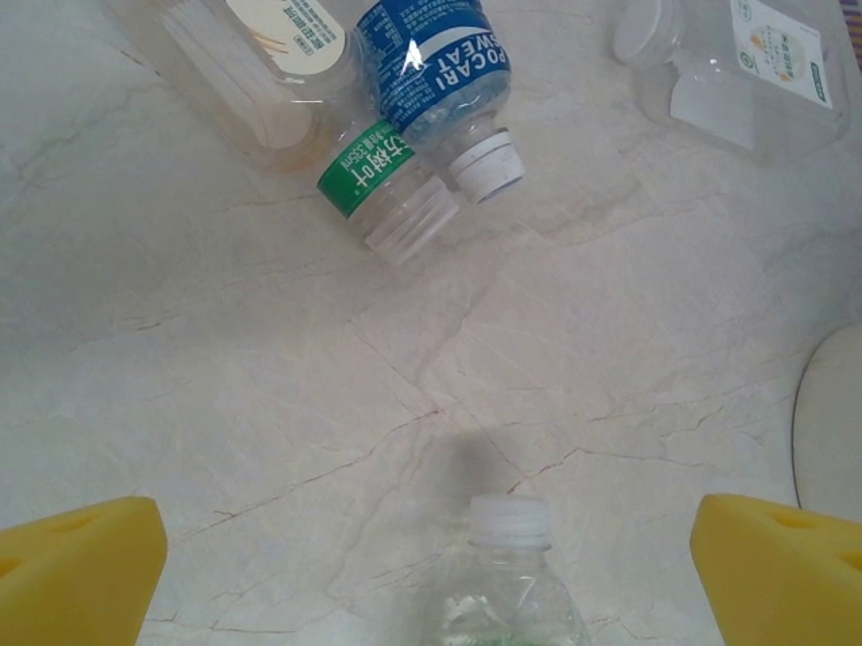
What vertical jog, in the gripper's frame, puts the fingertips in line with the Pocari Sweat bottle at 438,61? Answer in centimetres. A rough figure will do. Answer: up: 7
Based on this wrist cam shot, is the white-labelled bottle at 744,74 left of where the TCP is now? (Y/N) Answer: N
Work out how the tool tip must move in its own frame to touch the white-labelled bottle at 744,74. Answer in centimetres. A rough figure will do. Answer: right: 19, up: 7 and forward: 27
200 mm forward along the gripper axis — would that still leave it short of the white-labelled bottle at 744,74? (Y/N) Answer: Y
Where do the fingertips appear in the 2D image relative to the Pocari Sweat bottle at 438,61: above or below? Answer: below
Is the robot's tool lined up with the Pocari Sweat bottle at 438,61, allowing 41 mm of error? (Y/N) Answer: N
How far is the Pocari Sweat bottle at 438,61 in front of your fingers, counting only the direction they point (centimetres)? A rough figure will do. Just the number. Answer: 18
